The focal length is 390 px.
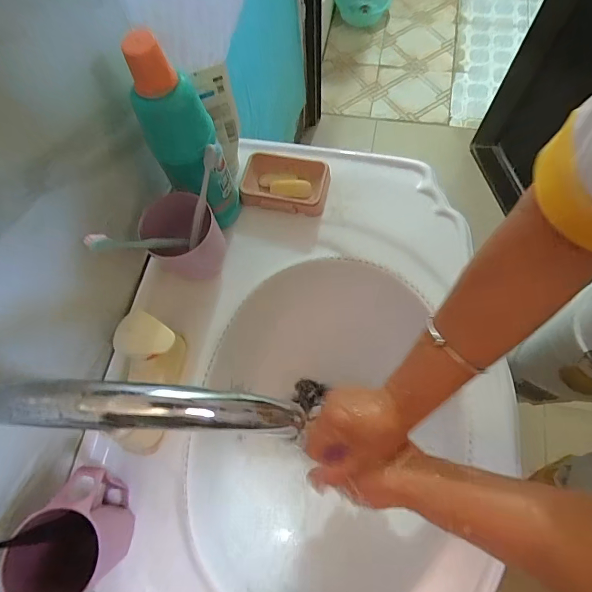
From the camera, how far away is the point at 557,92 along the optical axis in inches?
40.55

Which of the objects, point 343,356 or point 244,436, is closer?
point 244,436

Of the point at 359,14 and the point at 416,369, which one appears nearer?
the point at 416,369

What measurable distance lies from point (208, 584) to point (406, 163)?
1.877ft

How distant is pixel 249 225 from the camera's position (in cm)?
53.3

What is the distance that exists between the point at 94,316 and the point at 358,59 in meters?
1.575

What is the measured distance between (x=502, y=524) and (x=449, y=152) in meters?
1.355

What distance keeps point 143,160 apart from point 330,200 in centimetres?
24.8

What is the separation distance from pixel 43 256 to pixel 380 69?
1581 millimetres

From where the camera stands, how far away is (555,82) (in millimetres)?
1012

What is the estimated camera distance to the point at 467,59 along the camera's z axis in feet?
4.927

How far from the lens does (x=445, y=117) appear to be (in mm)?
1424

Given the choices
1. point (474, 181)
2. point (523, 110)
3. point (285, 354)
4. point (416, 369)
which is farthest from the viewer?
point (474, 181)

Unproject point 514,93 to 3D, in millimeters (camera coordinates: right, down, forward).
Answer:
(610, -564, 1078)

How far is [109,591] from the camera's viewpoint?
0.398 metres

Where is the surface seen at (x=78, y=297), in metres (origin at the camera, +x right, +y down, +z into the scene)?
(-0.220, 0.002, 0.390)

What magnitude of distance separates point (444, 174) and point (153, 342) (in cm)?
131.7

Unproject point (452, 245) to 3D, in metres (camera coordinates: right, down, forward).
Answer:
(0.210, -0.068, 0.518)

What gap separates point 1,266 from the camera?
0.313m

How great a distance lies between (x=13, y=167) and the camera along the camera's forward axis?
312 millimetres

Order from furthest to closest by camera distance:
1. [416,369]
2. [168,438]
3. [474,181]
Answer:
[474,181]
[168,438]
[416,369]

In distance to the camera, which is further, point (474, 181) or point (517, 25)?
point (517, 25)

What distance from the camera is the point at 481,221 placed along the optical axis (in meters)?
1.384
